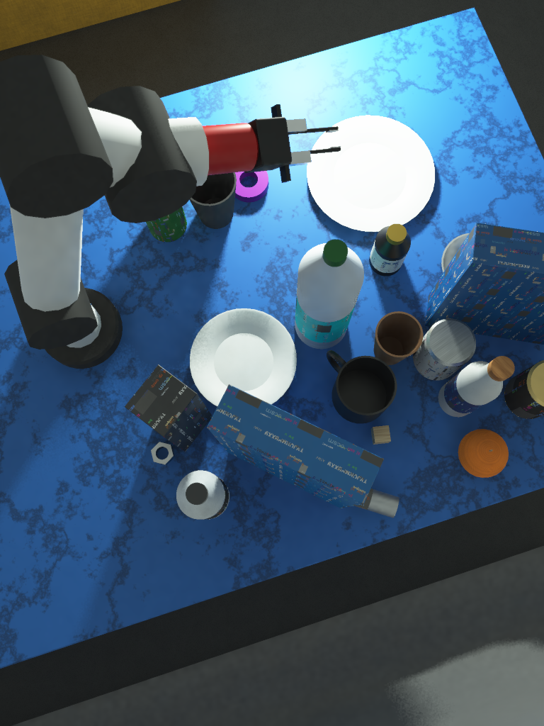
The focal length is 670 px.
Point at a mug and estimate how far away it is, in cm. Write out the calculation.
Location: (362, 387)
Edges: (359, 356), (368, 422)
Apparent span = √((368 − 359)² + (422 − 356)²) = 67 px
Real span ≈ 10.3 cm
Depth = focal length × real span / apparent span = 670 × 10.3 / 67 = 103.0 cm
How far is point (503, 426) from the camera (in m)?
1.067
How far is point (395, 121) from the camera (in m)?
1.177
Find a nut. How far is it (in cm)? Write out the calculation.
Location: (156, 449)
Edges: (155, 446), (170, 461)
Apparent span = √((170 − 155)² + (461 − 446)²) = 21 px
Real span ≈ 3.4 cm
Depth = focal length × real span / apparent span = 670 × 3.4 / 21 = 108.5 cm
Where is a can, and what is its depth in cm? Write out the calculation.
Location: (445, 349)
Edges: (427, 332), (460, 366)
Apparent span = √((460 − 427)² + (366 − 332)²) = 47 px
Real span ≈ 6.9 cm
Depth = focal length × real span / apparent span = 670 × 6.9 / 47 = 98.4 cm
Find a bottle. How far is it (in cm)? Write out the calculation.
Location: (474, 386)
Edges: (466, 366), (487, 403)
Apparent span = √((487 − 466)² + (403 − 366)²) = 43 px
Real span ≈ 5.8 cm
Depth = focal length × real span / apparent span = 670 × 5.8 / 43 = 90.4 cm
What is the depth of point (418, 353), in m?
1.044
